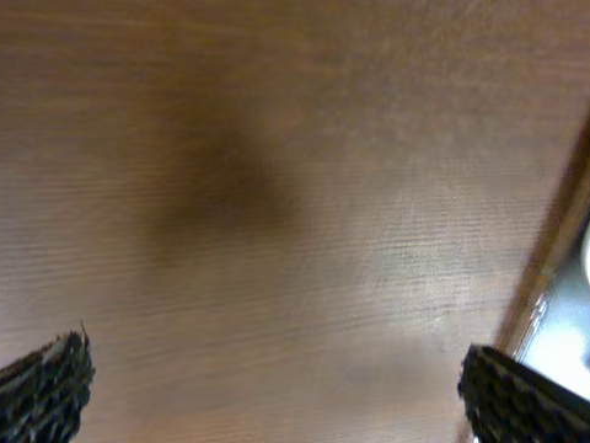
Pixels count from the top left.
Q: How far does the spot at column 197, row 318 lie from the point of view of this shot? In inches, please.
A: 4.8 inches
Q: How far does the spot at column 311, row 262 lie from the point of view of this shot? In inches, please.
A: 5.0 inches
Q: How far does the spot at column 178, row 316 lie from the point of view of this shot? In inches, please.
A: 4.8 inches
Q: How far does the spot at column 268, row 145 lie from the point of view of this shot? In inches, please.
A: 4.4 inches
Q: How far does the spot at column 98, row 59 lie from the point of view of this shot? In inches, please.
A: 3.7 inches
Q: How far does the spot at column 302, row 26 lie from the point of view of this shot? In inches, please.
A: 4.1 inches
